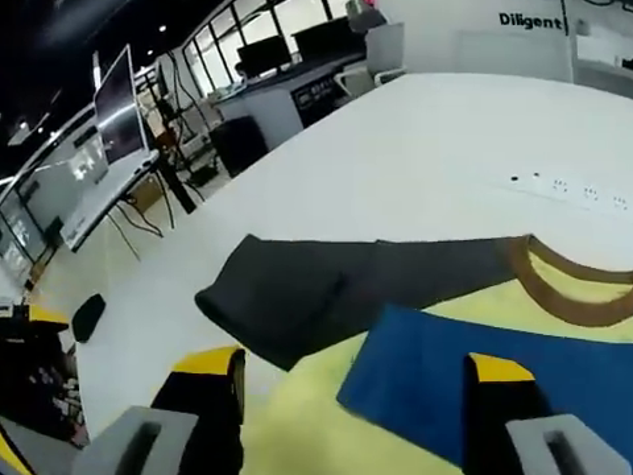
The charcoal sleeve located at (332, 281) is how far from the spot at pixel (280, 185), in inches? 9.5 in
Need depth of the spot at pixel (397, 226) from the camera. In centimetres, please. 27.7 cm
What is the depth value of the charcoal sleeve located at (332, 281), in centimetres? 25.0 cm
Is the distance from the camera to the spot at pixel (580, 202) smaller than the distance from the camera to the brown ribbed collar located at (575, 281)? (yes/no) no
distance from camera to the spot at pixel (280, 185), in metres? 0.442 m
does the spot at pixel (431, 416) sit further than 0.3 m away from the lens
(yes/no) no
